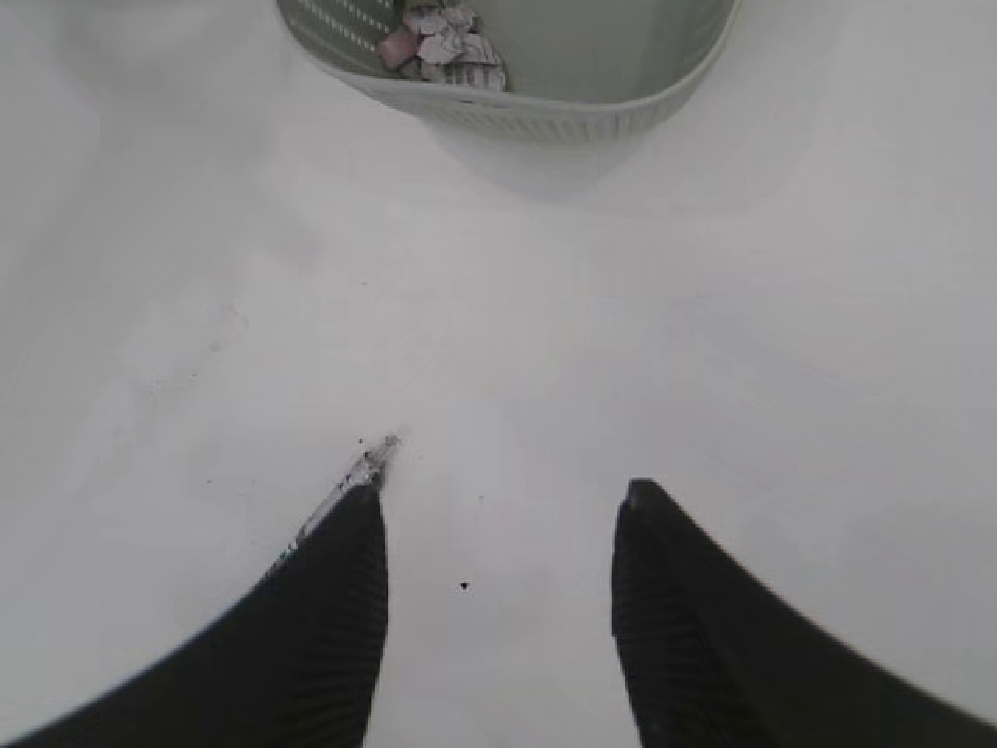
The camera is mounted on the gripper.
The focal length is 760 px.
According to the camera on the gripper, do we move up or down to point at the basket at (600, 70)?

Shift up, then it points at the basket.

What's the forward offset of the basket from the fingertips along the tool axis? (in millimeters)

Around 239 millimetres to go.

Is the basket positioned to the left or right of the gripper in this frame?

Right, I think.

